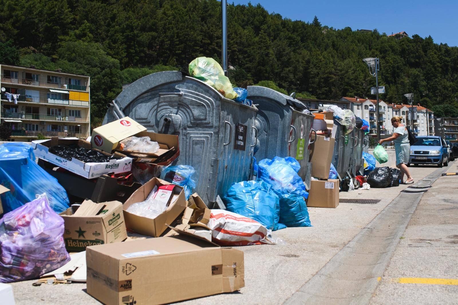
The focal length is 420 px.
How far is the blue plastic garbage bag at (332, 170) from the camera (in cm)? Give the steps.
Edge pixels: (331, 163), (329, 178)
True span: about 33.1 cm
Span in pixels = sqrt((331 - 329)^2 + (178 - 163)^2) = 15 px
Distance = focal length * true span / span in pixels = 420 * 33.1 / 15 = 926.8 cm
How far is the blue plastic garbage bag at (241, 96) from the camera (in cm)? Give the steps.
Edge pixels: (240, 87), (240, 102)
True span: about 20.7 cm
Span in pixels = 102 - 87 = 15 px
Distance = focal length * true span / span in pixels = 420 * 20.7 / 15 = 579.6 cm
